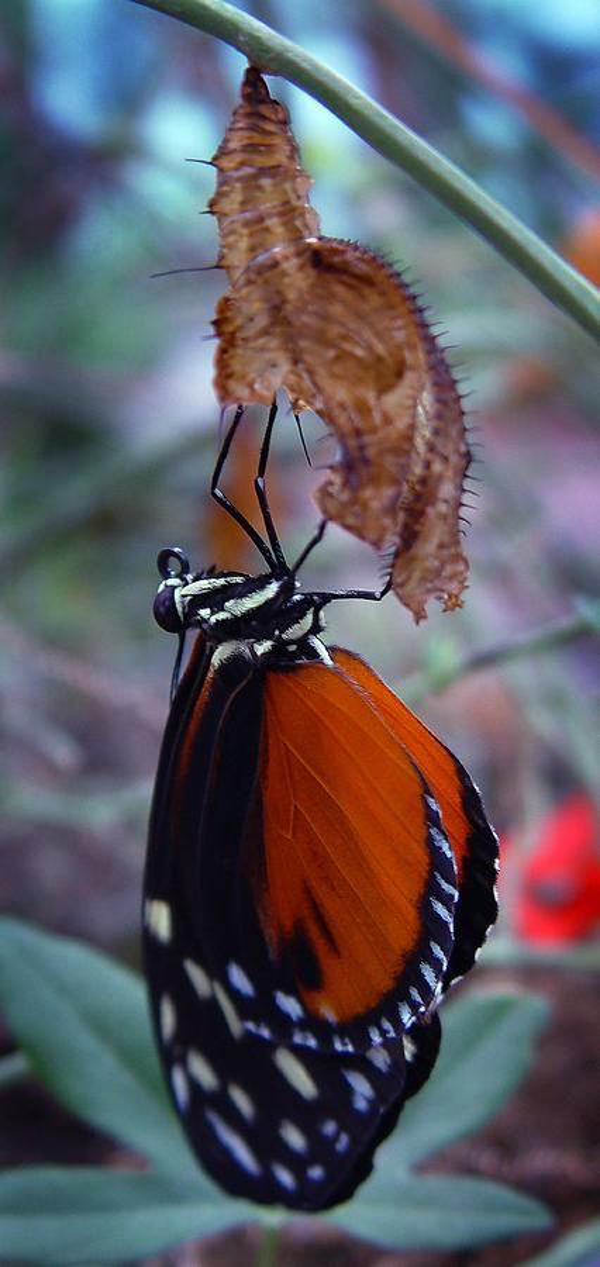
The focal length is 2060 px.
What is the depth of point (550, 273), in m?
0.088
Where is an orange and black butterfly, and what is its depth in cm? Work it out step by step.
Position in the image: (296, 887)
Edge pixels: (273, 408), (319, 1208)
Apparent span = √((319 − 273)² + (1208 − 408)²) = 801 px
Physical span ≈ 4.3 cm
Distance from the camera = focal length × physical span ÷ apparent span = 2060 × 4.3 ÷ 801 = 11.1 cm
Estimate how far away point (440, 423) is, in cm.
9.1
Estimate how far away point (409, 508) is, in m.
0.091
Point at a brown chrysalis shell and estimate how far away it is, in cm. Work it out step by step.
Position in the image: (340, 358)
Edge pixels: (247, 71), (458, 603)
Apparent span = √((458 − 247)² + (603 − 71)²) = 572 px
Physical span ≈ 2.5 cm
Distance from the camera = focal length × physical span ÷ apparent span = 2060 × 2.5 ÷ 572 = 9.0 cm
